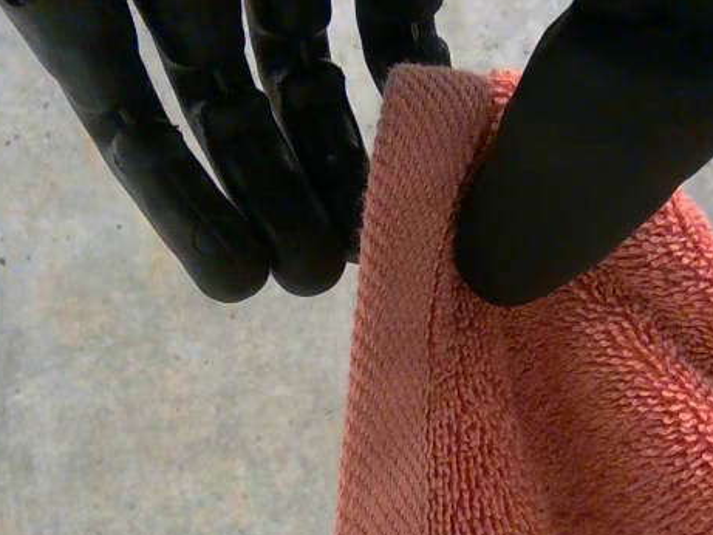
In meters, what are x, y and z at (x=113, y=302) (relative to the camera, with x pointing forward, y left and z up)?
(0.591, 0.234, -0.034)

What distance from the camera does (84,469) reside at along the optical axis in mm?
559

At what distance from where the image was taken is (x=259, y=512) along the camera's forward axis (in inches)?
22.61

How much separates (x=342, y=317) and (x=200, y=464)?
0.648 feet

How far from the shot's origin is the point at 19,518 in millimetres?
543

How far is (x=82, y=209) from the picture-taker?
603 millimetres

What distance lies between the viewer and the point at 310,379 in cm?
60.3

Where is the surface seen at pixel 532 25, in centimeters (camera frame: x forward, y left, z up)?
(70.0, -20.1, 27.6)

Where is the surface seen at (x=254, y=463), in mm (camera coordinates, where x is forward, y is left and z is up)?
(582, 99, -190)

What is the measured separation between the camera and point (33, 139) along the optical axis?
61.0cm

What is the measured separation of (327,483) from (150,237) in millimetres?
298

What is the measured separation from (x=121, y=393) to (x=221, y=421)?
0.098 meters

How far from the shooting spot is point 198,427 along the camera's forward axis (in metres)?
0.581

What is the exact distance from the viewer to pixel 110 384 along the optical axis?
1.893 feet

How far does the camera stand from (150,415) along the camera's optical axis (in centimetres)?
57.7

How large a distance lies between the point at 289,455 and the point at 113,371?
18.7cm

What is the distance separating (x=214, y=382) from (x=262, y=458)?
0.287 ft

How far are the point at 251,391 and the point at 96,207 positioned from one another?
0.235 meters
